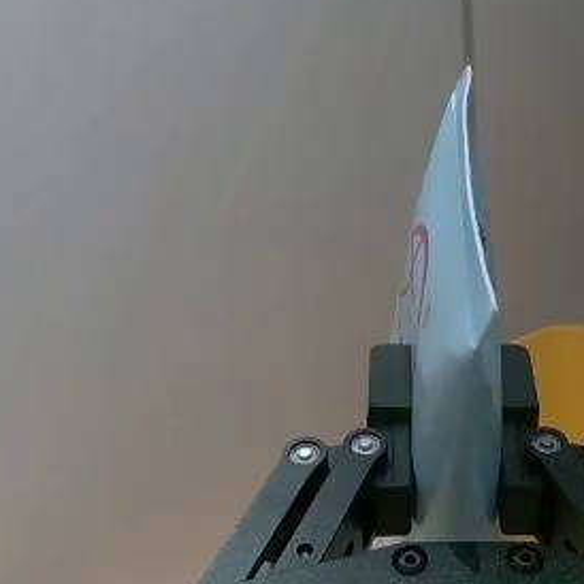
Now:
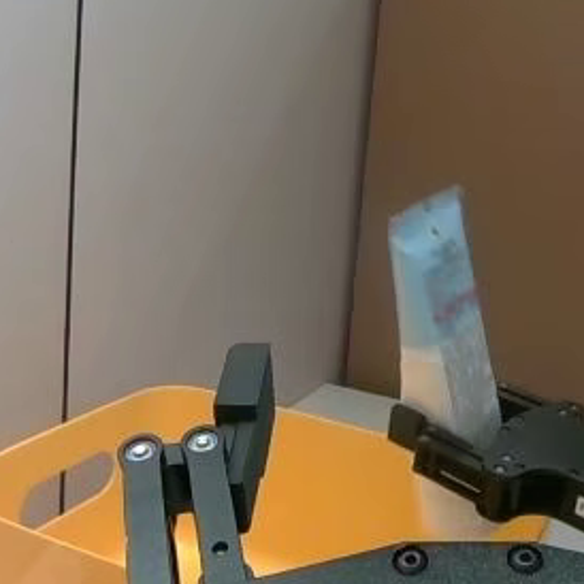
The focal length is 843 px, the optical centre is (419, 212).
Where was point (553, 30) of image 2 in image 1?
out of view
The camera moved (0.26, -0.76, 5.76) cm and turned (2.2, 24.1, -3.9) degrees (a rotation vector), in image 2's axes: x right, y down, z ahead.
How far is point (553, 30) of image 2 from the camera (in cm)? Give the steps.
In image 1: out of view, so can't triangulate
Depth: about 85.5 cm
